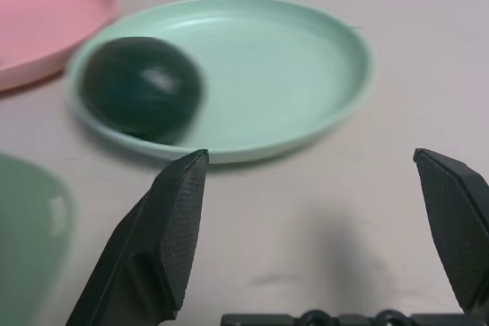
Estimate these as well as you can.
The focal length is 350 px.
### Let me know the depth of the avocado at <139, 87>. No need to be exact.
Roughly 16 centimeters.

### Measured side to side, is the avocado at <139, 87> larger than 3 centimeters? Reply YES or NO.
YES.

